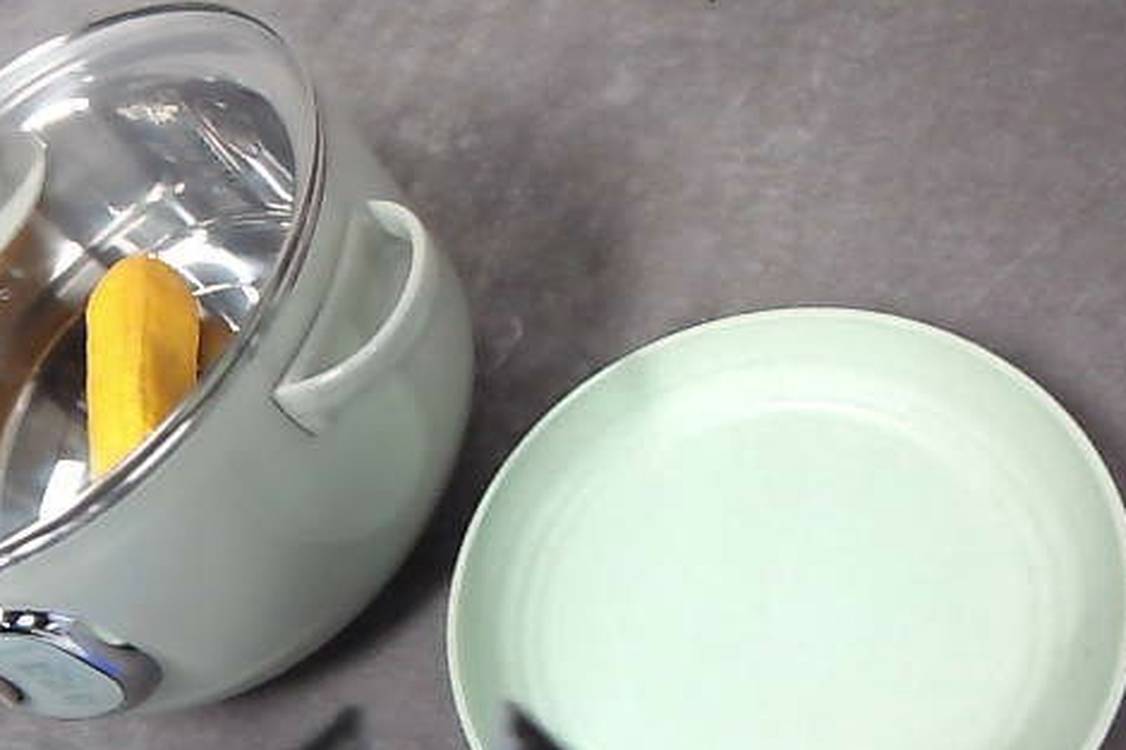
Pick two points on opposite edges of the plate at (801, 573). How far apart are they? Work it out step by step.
Actual span ≈ 19.5 cm
Opposite edges: (513, 457), (1102, 736)
Span in pixels = √((1102 − 513)² + (736 − 457)²) = 652 px
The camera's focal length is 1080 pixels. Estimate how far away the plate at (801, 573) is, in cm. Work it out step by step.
Depth = focal length × actual span / span in pixels = 1080 × 19.5 / 652 = 32.3 cm
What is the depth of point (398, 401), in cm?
35.1
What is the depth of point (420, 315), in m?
0.310
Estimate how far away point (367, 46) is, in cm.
58.0
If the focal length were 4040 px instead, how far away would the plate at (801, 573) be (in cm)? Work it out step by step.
Depth = focal length × actual span / span in pixels = 4040 × 19.5 / 652 = 120.8 cm
